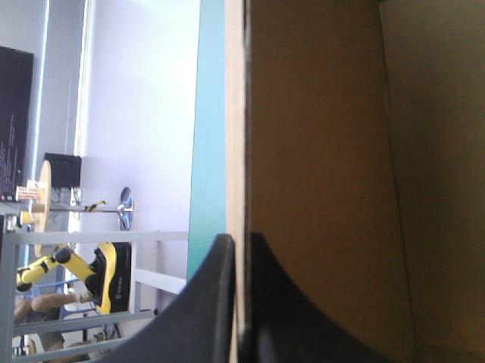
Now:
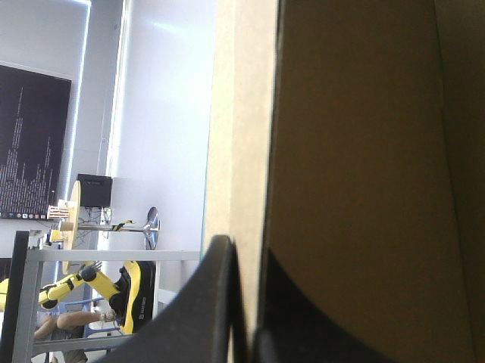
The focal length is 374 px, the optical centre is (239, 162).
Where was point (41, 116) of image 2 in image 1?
[2, 92]
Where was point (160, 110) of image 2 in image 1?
[131, 88]
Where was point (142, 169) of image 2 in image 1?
[114, 149]
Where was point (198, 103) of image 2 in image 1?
[172, 83]
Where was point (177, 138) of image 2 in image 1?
[151, 117]
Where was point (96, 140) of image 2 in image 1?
[63, 118]
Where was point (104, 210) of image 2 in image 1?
[74, 190]
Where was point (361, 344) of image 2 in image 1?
on the gripper
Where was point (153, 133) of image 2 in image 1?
[124, 112]
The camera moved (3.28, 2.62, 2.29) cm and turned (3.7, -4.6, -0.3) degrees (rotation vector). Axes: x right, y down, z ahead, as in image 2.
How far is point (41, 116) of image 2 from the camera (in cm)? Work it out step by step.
Same point in image 1: (2, 92)
Lens distortion: small
With the camera's turn undone = (2, 92) rotated by (-3.7, 4.6, 0.3) degrees = (44, 118)
Disparity in x = 44 − 41 = 3 px, too small to triangulate
Estimated depth ≈ 379.9 cm
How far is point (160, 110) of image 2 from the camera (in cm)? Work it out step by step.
Same point in image 1: (131, 88)
Lens distortion: small
With the camera's turn undone = (131, 88) rotated by (-3.7, 4.6, 0.3) degrees = (164, 114)
Disparity in x = 164 − 160 = 4 px, too small to triangulate
Estimated depth ≈ 288.8 cm
